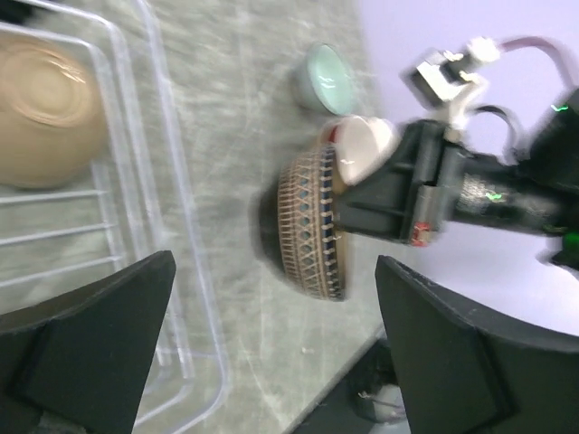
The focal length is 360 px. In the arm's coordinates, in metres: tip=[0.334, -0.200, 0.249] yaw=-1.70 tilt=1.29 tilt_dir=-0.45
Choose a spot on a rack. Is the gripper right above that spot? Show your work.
Rack: pixel (135, 181)
Going straight down, the gripper lands at: (87, 287)
Offset right in the image ≈ 0.027 m
Offset up in the image ≈ 0.104 m
Image right, in the arm's axes = (cos(yaw), sin(yaw)) = (cos(-1.70), sin(-1.70)) = (-0.129, -0.992)
Image up, in the arm's axes = (-sin(yaw), cos(yaw)) = (0.992, -0.129)
Move = offset right × image right + offset up × image up = 0.027 × (-0.129, -0.992) + 0.104 × (0.992, -0.129) = (0.100, -0.040) m
Target = tip + move = (0.334, -0.200) + (0.100, -0.040) = (0.434, -0.240) m
Length of the move = √(0.100² + (-0.040)²) = 0.108 m
Lined up (within 0.02 m)? 0.108 ≥ 0.02, so no
